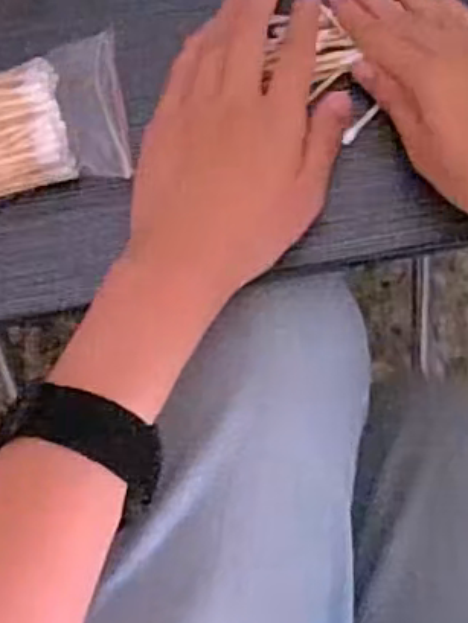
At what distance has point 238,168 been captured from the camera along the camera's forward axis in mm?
381

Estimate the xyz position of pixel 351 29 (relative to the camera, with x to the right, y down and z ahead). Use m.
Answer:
(0.056, -0.133, 0.423)

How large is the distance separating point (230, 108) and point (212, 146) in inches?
0.82

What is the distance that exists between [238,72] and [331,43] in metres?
0.053

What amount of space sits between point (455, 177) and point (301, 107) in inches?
2.86

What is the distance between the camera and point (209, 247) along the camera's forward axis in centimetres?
36.8

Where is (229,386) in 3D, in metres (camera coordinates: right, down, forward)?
(-0.002, 0.031, 0.401)

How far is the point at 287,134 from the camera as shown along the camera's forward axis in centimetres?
38.9

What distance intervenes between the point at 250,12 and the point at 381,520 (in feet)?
1.034

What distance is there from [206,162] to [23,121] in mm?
85

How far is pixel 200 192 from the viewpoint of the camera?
1.242 feet

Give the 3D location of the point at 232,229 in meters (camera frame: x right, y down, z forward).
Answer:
(-0.001, -0.034, 0.371)

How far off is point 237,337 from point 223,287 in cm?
3.5

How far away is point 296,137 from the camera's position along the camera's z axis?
39.1 centimetres

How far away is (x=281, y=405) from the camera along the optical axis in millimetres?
403

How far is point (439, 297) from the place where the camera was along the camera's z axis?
3.016 ft

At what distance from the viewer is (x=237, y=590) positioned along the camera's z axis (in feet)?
1.304

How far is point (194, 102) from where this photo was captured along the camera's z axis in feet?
1.322
